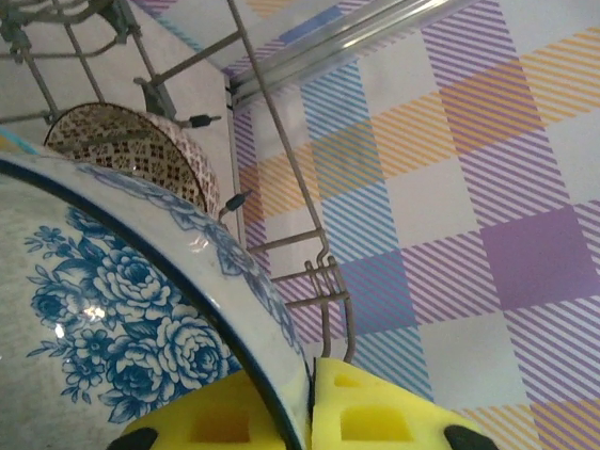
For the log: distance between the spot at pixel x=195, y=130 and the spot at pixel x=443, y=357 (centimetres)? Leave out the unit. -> 37.1
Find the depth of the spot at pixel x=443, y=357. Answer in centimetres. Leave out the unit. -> 44.4
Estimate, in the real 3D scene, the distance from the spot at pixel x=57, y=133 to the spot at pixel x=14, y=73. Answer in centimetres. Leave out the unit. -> 10.2
